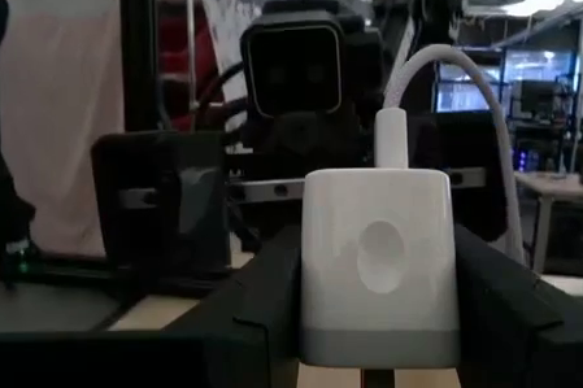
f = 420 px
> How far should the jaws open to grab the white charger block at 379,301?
About 30 millimetres.
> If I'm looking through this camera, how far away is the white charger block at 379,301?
Around 80 millimetres.
